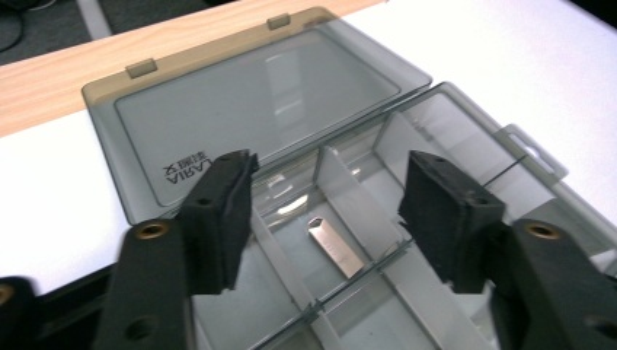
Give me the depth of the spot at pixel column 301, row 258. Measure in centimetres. 17.4 cm, roughly.
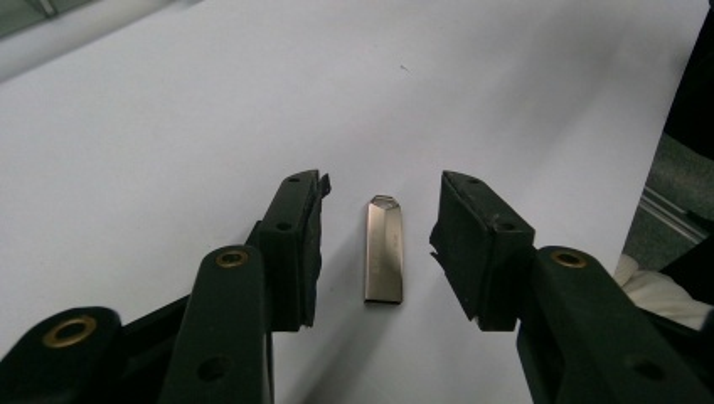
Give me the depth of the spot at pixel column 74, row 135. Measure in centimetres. 13.1 cm, roughly.
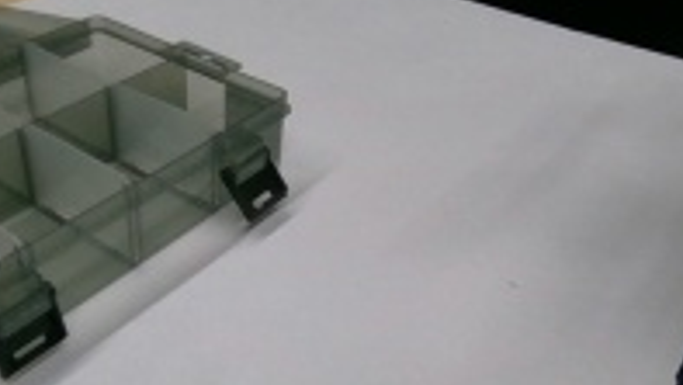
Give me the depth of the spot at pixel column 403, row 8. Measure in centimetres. 55.4 cm, roughly.
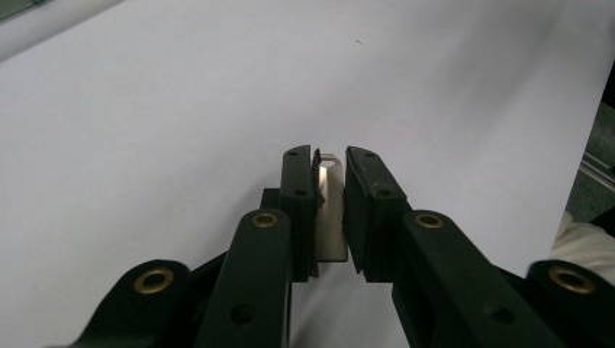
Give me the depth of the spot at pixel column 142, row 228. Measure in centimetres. 10.9 cm, roughly.
